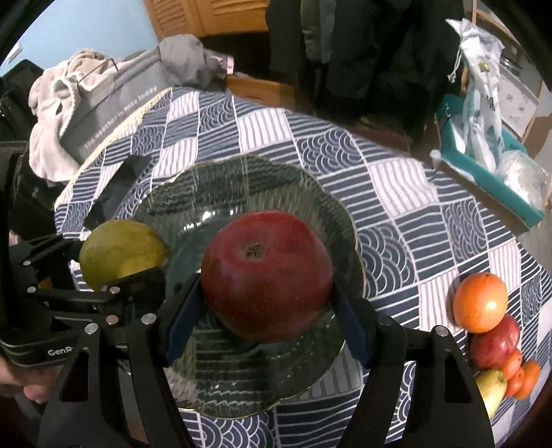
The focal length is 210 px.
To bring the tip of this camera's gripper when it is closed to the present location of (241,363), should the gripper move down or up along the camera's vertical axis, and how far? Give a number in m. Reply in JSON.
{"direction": "down", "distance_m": 0.087}

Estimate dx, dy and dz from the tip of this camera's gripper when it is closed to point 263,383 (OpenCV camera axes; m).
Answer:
(-0.004, 0.099, 0.013)

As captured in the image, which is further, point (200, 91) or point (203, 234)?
point (200, 91)

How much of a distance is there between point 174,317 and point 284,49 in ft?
1.937

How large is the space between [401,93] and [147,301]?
0.617 metres

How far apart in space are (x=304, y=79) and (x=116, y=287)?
744 mm

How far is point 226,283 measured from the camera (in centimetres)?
8.8

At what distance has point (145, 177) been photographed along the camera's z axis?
0.291 m

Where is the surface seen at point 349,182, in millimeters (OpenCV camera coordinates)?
(91, -45, 221)

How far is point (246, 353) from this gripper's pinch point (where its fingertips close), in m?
0.088

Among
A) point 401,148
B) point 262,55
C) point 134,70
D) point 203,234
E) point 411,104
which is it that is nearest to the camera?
point 203,234

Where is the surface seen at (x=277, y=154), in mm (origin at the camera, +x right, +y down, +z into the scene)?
(14, -89, 264)

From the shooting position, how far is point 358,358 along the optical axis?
6.4cm

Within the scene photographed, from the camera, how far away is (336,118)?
66.3 cm

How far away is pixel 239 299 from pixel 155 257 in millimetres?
96

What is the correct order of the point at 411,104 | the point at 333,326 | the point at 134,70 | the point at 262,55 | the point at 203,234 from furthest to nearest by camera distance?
the point at 262,55 → the point at 411,104 → the point at 134,70 → the point at 203,234 → the point at 333,326

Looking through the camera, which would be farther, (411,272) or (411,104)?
(411,104)

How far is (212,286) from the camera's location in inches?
3.67

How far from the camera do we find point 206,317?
0.612 ft

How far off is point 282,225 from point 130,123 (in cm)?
46.0

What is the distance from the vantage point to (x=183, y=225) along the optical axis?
23.8 centimetres

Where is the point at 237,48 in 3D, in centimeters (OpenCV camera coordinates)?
(-12.4, -73.2, 66.1)

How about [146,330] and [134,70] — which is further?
[134,70]

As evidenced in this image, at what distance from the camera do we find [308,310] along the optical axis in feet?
0.286

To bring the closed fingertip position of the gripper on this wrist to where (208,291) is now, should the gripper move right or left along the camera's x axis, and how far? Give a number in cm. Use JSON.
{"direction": "left", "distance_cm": 2.9}

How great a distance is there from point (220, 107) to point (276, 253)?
32.8 cm

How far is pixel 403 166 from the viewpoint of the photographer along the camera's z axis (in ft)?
0.679
